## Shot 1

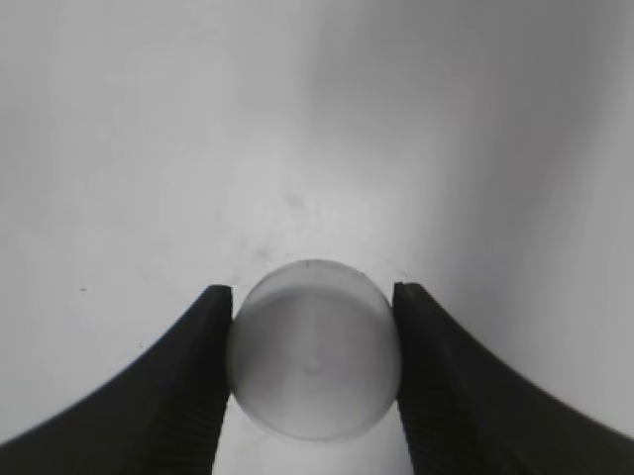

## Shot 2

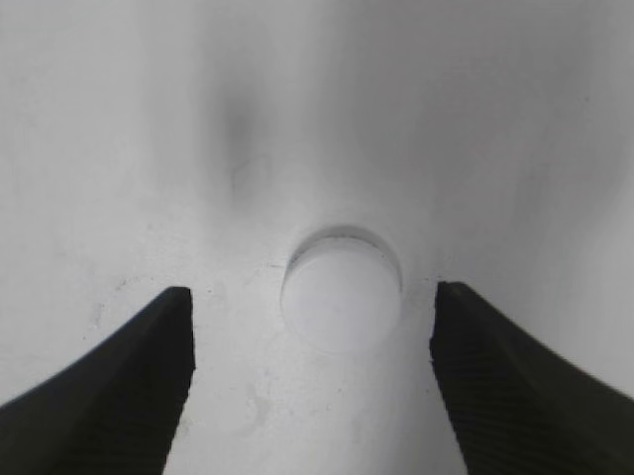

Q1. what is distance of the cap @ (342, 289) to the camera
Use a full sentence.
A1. From the look of it, the cap @ (342, 289) is 0.163 m from the camera.

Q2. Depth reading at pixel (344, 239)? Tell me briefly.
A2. In camera coordinates, pixel (344, 239) has a depth of 0.161 m.

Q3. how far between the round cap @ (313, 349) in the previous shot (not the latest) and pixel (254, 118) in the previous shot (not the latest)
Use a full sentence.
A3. A straight line from the round cap @ (313, 349) in the previous shot (not the latest) to pixel (254, 118) in the previous shot (not the latest) would be 0.137 m long.

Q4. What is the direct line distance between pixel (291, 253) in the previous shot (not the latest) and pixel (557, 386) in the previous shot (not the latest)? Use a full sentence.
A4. Taking depth into account, pixel (291, 253) in the previous shot (not the latest) and pixel (557, 386) in the previous shot (not the latest) are 0.145 m apart.

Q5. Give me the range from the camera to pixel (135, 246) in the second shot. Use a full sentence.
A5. The depth at pixel (135, 246) in the second shot is 0.170 m.

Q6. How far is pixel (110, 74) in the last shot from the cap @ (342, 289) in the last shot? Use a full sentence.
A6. The cap @ (342, 289) in the last shot lies at a distance from pixel (110, 74) in the last shot of about 0.100 m.

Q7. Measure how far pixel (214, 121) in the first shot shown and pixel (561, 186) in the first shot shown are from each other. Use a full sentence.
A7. Between pixel (214, 121) in the first shot shown and pixel (561, 186) in the first shot shown, the distance is 0.155 m.

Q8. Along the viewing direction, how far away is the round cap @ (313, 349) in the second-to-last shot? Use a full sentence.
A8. The distance from the camera to the round cap @ (313, 349) in the second-to-last shot comes out to 0.106 m.

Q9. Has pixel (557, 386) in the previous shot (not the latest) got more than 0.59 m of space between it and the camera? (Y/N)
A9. N

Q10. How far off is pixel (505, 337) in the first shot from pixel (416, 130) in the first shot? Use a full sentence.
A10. The distance separating pixel (416, 130) in the first shot and pixel (505, 337) in the first shot is roughly 0.109 m.

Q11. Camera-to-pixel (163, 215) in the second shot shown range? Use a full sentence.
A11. The camera is separated from pixel (163, 215) in the second shot shown by 0.165 m.

